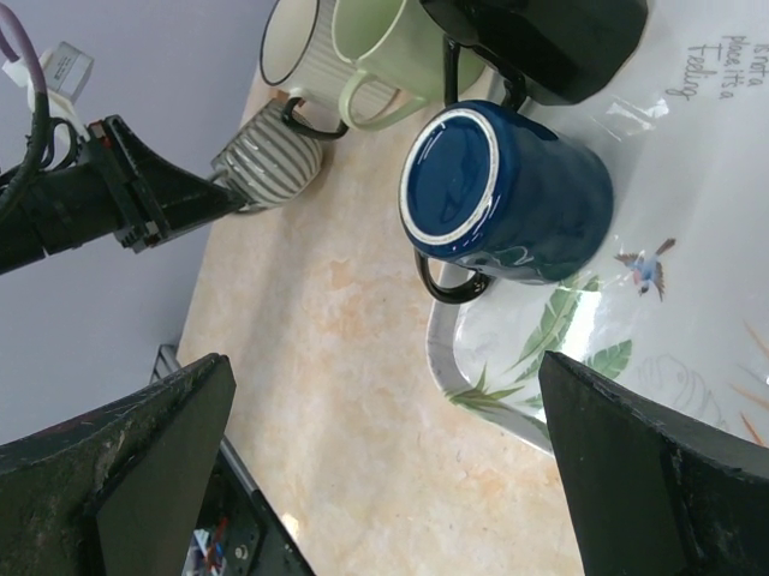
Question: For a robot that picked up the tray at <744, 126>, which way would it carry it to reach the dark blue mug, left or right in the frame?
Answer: left

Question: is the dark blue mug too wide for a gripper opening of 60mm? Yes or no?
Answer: yes

